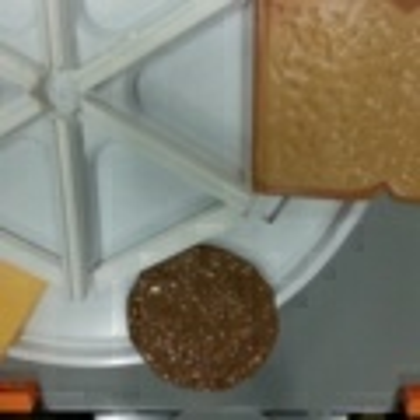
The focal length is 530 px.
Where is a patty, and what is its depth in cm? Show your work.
Position in the image: (204, 320)
Edges: (136, 285), (267, 350)
Span in pixels = √((267 - 136)² + (350 - 285)²) = 146 px
Actual span ≈ 7.0 cm
Depth = focal length × actual span / span in pixels = 530 × 7.0 / 146 = 25.4 cm
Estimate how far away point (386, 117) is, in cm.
20.3
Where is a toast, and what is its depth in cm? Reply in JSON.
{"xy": [337, 82], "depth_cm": 20.1}
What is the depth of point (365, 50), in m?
0.196
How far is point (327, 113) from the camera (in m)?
0.207
